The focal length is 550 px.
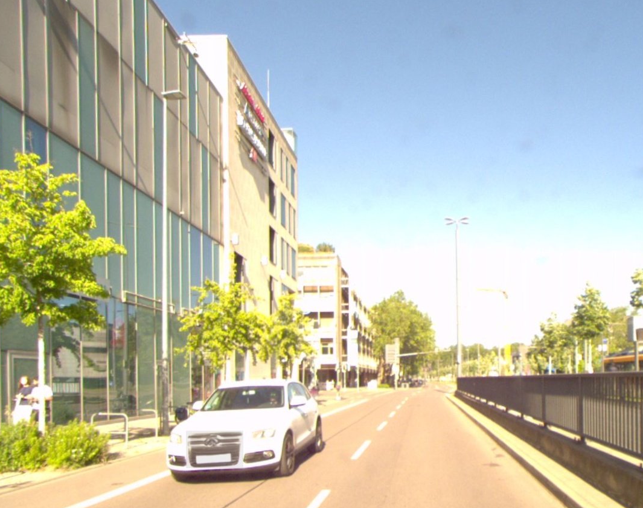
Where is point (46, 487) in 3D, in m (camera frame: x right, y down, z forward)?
(-4.68, 4.05, 9.86)

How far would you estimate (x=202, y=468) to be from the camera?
27.4 ft

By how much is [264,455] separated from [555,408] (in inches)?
190

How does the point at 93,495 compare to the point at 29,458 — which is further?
the point at 29,458

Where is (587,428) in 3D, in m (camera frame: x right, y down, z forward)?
(3.57, 2.28, 6.63)

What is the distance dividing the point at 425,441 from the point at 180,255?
1764 centimetres

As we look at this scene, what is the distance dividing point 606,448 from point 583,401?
1.18m

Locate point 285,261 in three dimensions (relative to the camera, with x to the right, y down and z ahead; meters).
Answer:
(-2.52, 0.79, 45.64)

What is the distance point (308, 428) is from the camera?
10.6 m

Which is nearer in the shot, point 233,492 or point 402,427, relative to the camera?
point 233,492

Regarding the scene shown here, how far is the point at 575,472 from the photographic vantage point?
6.40m

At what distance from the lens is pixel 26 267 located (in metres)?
12.2

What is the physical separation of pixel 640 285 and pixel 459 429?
989 cm

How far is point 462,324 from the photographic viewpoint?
45.4 m

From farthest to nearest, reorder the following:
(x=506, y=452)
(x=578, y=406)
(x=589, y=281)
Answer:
(x=589, y=281)
(x=506, y=452)
(x=578, y=406)

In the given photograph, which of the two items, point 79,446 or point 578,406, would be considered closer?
point 578,406

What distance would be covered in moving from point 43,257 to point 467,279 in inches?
1519

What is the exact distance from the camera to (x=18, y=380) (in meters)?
16.5

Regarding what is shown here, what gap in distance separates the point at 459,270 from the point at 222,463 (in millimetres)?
40398

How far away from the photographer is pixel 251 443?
8.43 meters

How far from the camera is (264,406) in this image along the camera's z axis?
11.6 meters

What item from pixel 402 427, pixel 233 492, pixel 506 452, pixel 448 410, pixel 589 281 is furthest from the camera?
pixel 589 281

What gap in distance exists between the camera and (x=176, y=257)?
27132 millimetres
